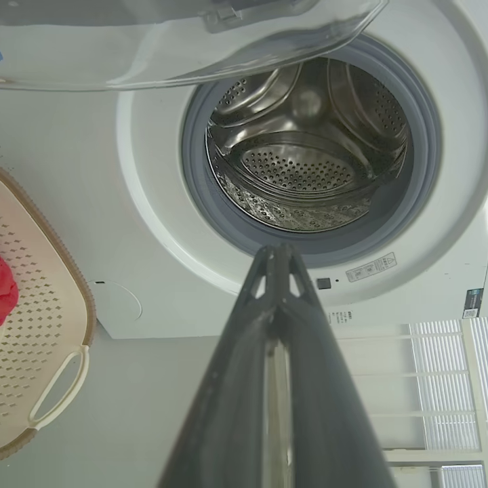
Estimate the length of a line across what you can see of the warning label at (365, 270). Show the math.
True size ≈ 8.2 cm
Opposite edges: (347, 278), (394, 258)
Size in pixels = √((394 - 347)² + (278 - 258)²) = 51 px
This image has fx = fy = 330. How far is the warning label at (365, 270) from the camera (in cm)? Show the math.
Depth = focal length × true size / size in pixels = 330 × 8.2 / 51 = 53.1 cm
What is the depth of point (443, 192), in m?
0.454
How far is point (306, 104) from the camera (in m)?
0.766
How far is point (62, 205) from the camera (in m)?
0.507
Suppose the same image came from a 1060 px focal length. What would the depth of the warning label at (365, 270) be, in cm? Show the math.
Depth = focal length × true size / size in pixels = 1060 × 8.2 / 51 = 170.4 cm
